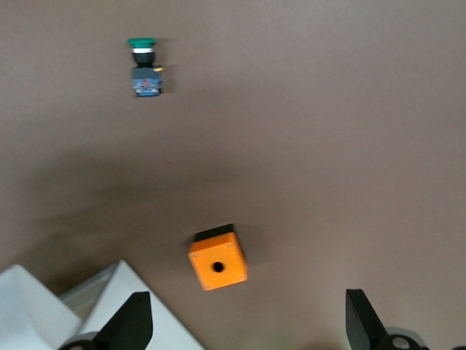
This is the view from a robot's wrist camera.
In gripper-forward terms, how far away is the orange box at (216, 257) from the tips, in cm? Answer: Roughly 35.3 cm ahead of the tips.
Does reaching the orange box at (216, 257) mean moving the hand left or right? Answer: Left.
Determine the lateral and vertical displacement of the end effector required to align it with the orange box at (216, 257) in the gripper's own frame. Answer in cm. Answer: The gripper should go 7.3 cm to the left and 11.2 cm down.
